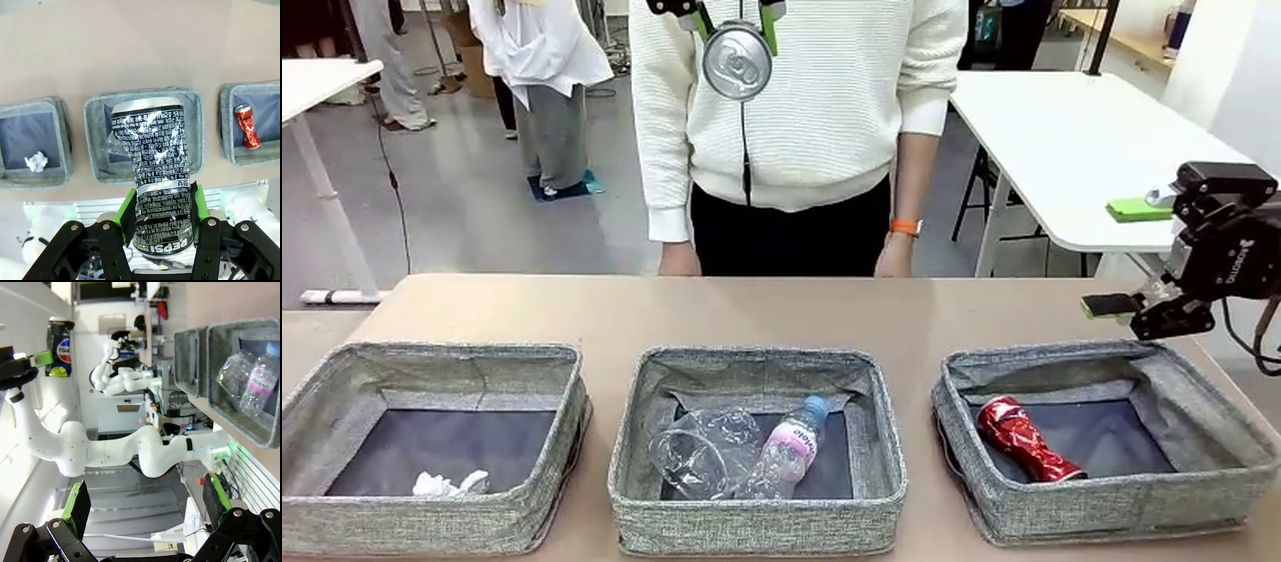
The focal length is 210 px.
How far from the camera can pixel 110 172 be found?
0.58 metres

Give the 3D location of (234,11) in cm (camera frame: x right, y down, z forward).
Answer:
(27.2, -38.2, 49.6)

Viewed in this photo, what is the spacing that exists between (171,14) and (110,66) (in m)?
0.22

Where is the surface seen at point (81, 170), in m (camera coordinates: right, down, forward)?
(-0.172, 0.089, 0.597)

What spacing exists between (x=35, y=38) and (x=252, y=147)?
696 millimetres

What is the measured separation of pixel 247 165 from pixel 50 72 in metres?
0.60

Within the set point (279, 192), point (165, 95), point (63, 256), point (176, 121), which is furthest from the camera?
point (279, 192)

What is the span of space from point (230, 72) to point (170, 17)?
228mm

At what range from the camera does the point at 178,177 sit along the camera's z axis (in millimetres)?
140

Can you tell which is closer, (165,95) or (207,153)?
(165,95)

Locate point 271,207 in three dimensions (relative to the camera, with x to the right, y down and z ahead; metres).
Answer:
(1.311, 0.677, 1.753)

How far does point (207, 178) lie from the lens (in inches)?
24.57

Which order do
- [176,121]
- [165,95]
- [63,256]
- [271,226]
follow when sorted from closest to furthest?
1. [63,256]
2. [176,121]
3. [165,95]
4. [271,226]

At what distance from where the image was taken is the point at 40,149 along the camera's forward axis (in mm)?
570

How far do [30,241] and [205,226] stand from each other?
27.53 inches

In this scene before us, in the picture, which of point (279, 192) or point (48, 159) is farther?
point (279, 192)

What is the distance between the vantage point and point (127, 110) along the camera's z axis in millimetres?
133

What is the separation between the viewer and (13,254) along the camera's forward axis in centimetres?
175.2

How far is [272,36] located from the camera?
51.8cm

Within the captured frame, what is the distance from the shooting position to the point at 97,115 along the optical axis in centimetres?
54.6

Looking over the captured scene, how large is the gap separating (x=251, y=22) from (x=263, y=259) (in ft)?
2.15

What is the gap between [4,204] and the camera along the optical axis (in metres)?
1.60

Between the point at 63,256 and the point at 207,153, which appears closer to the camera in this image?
the point at 63,256
